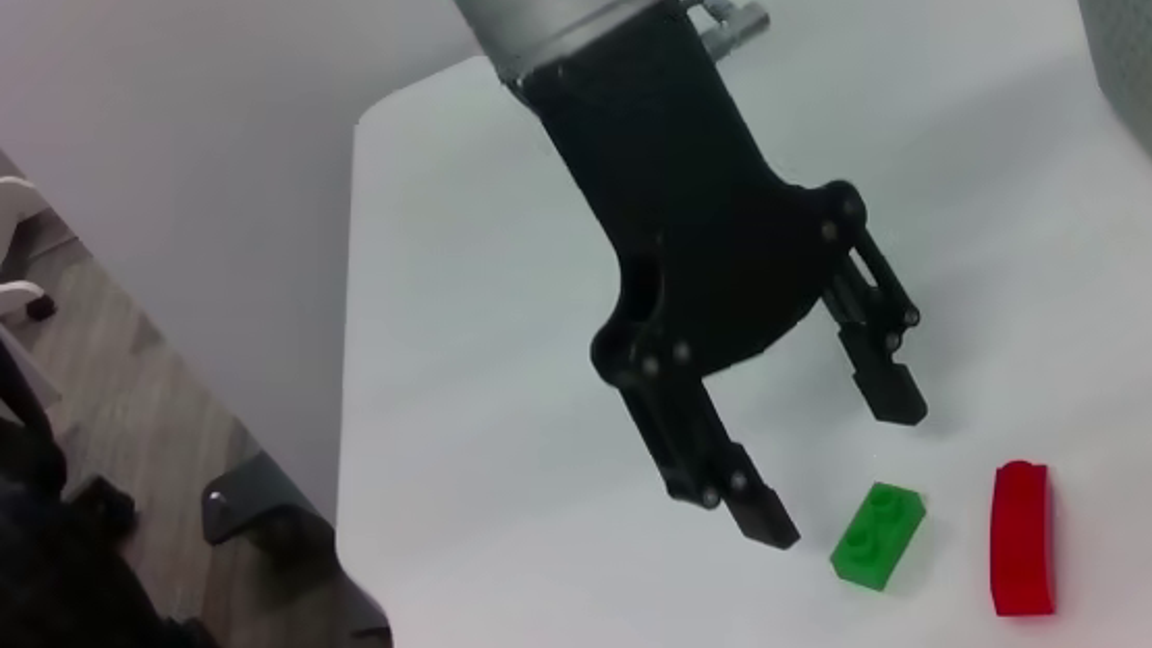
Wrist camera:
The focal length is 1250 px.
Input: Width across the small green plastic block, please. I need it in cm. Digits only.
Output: 1.8
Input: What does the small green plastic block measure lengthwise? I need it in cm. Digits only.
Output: 3.4
